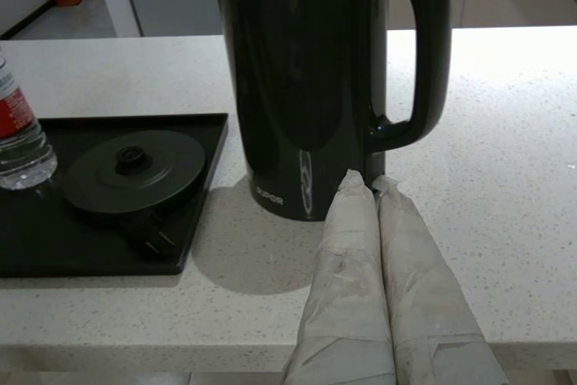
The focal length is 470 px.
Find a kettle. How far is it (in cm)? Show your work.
Pixel: (304, 82)
Edge pixels: (234, 96), (446, 96)
Apparent span = 446 − 234 = 212 px
True span ≈ 16.5 cm
Depth = focal length × true span ÷ apparent span = 470 × 16.5 ÷ 212 = 36.6 cm
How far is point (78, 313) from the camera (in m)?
0.37
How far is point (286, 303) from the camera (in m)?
0.37
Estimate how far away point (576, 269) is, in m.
0.38
